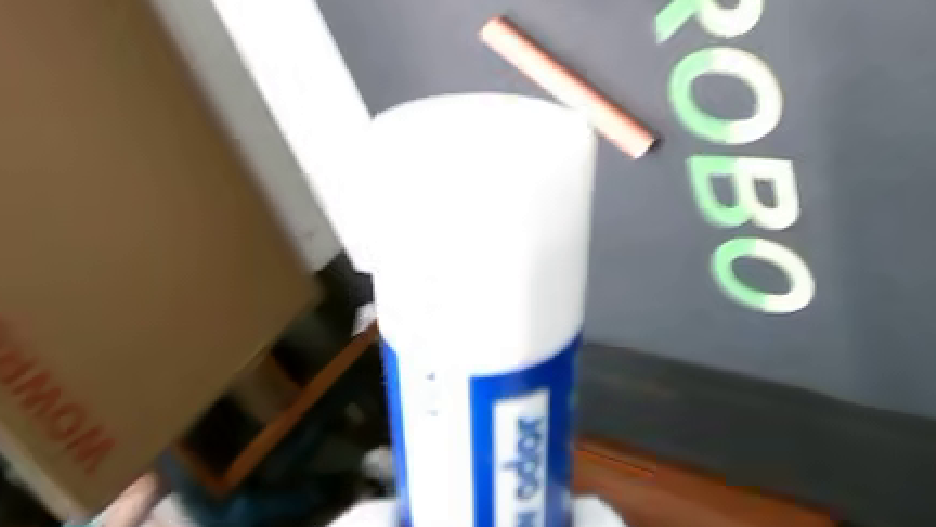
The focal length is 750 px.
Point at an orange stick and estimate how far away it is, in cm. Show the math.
Pixel: (501, 33)
Edges: (486, 23), (646, 149)
Size in the image = sqrt((646 - 486)^2 + (149 - 23)^2) = 204 px
Physical size ≈ 8.1 cm
Depth = focal length * physical size / size in the image = 750 * 8.1 / 204 = 29.8 cm
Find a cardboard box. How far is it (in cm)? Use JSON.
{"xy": [48, 222], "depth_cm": 45.0}
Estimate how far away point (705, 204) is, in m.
0.301
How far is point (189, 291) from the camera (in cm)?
52.5
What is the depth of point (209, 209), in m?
0.533
